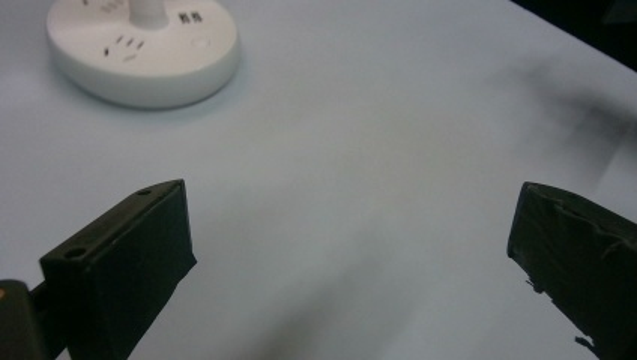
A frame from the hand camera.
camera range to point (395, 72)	30.6 centimetres
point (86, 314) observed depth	5.8 centimetres
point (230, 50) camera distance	22.5 centimetres
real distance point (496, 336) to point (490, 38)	36.0 centimetres
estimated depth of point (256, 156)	21.2 centimetres
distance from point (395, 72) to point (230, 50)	15.7 centimetres
